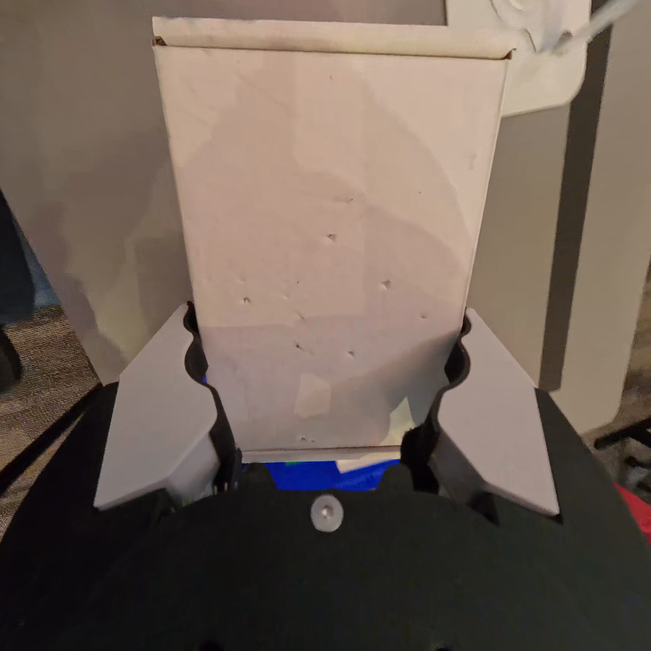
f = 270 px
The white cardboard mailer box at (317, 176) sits 8.8 cm from the camera.
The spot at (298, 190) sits 8.9 cm from the camera.
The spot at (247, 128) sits 8.3 cm from the camera.
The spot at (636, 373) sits 162.8 cm from the camera.
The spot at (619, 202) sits 37.4 cm from the camera.
